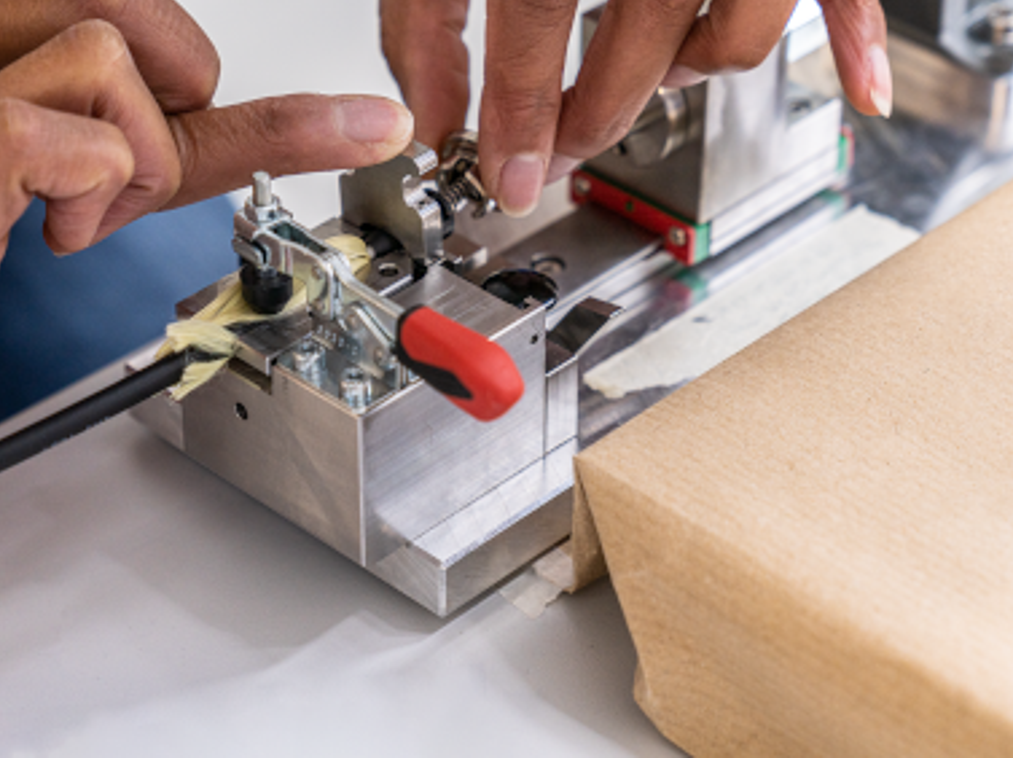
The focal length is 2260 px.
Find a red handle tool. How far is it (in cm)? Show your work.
Position in the image: (458, 364)
Edges: (399, 323), (517, 401)
Apparent span = √((517 − 399)² + (401 − 323)²) = 141 px
True span ≈ 3.0 cm
Depth = focal length × true span / apparent span = 2260 × 3.0 / 141 = 48.1 cm
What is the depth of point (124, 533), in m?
0.550
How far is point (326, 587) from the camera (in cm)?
53.5
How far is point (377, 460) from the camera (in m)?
0.507
